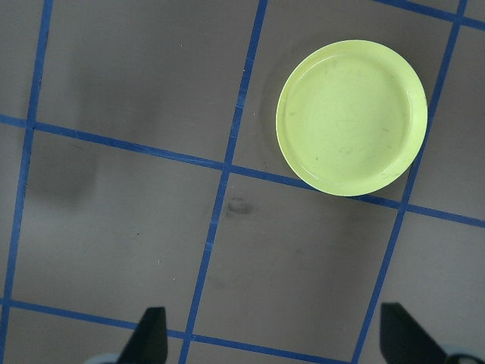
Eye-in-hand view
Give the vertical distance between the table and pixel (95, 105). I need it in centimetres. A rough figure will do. Relative to the table, the height of pixel (95, 105) is 0 centimeters.
